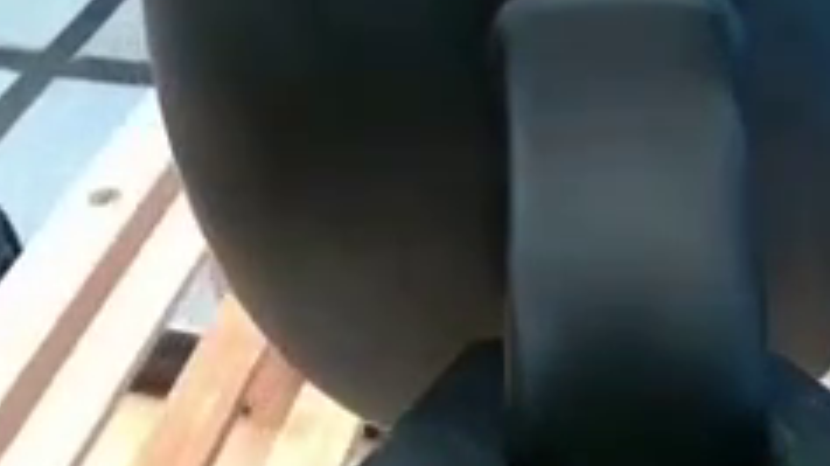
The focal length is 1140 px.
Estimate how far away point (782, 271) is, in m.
0.120
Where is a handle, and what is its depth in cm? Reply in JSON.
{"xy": [635, 282], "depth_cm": 8.0}
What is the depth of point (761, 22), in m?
0.104
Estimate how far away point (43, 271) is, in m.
0.284
